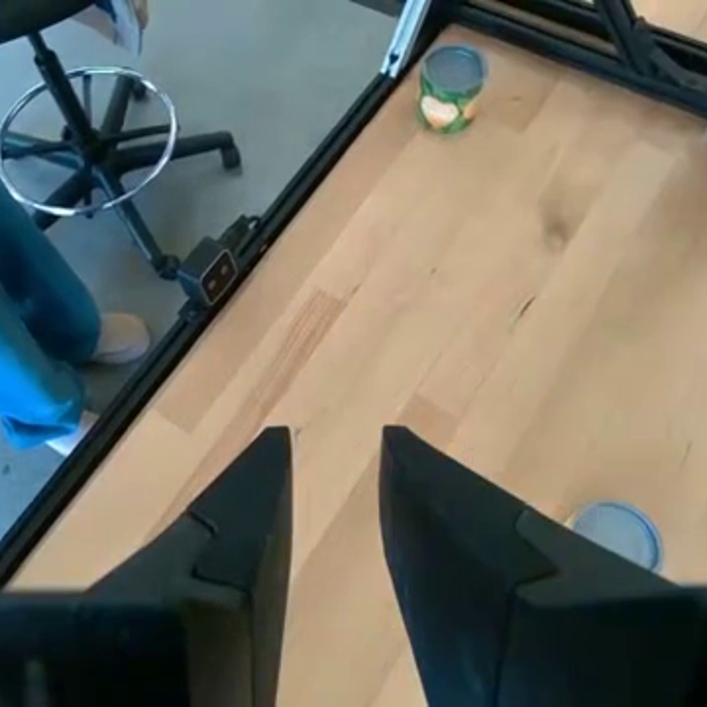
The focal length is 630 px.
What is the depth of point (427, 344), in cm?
56.7
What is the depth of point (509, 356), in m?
0.554
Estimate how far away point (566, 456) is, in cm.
51.3
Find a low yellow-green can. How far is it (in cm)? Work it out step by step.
Location: (452, 69)
Edge pixels: (422, 87), (480, 91)
Size in pixels = √((480 - 422)² + (91 - 87)²) = 58 px
Real size ≈ 5.7 cm
Distance = focal length × real size / size in pixels = 630 × 5.7 / 58 = 61.9 cm
